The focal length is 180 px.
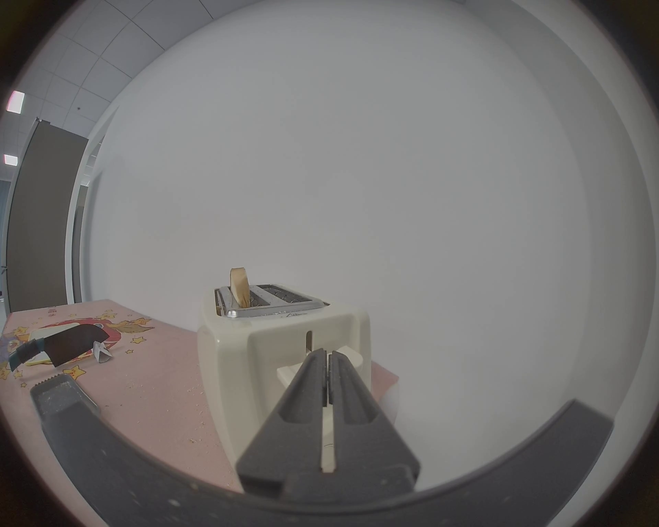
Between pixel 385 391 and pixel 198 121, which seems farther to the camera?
pixel 198 121

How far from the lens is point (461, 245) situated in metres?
0.305

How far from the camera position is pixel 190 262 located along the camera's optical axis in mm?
399

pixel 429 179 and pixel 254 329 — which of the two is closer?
pixel 254 329

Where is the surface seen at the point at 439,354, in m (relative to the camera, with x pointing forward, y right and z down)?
(0.311, 0.230, 0.195)

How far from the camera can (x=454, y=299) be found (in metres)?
0.303

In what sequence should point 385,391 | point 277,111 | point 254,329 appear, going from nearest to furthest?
point 254,329
point 385,391
point 277,111

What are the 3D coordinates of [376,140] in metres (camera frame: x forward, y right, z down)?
(0.339, 0.103, -0.266)

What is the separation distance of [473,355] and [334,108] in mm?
654

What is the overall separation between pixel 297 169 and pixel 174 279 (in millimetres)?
454

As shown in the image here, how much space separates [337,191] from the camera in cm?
34.9

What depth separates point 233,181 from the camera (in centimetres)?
38.6

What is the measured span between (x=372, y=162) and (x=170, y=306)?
664mm

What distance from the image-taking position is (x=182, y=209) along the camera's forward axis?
409 mm

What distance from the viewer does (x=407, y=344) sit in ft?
1.057

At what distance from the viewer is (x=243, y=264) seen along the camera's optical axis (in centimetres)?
37.5

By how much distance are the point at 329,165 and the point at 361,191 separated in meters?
0.091

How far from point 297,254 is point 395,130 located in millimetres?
356

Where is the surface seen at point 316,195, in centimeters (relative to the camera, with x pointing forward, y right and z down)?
(35.5, -2.7, -13.7)

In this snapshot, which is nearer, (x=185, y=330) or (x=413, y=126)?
(x=413, y=126)

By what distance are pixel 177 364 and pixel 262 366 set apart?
0.332 metres

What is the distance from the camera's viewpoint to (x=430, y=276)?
0.314 metres

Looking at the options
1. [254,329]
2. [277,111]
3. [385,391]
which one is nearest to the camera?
[254,329]
